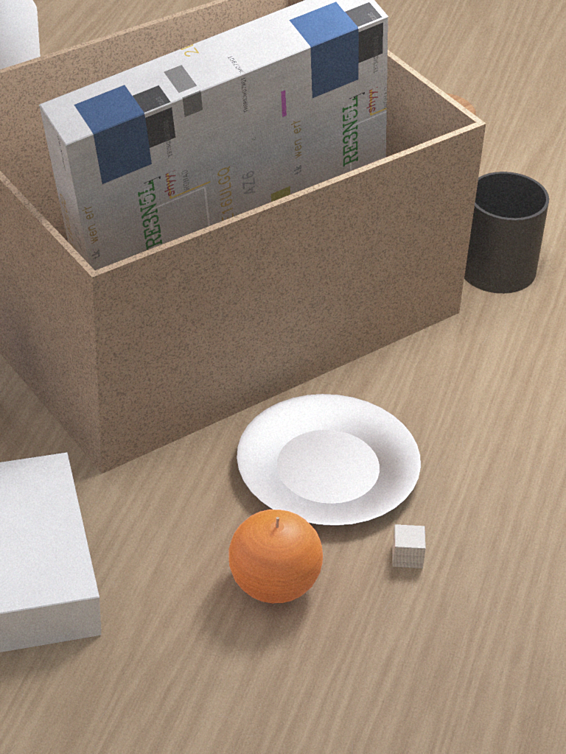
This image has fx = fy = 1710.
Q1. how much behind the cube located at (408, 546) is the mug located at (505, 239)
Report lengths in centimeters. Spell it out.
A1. twenty-four centimetres

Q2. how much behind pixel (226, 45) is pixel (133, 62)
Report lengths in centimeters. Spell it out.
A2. twenty-four centimetres

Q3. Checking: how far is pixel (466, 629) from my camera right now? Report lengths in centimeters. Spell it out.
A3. one hundred thirty-seven centimetres

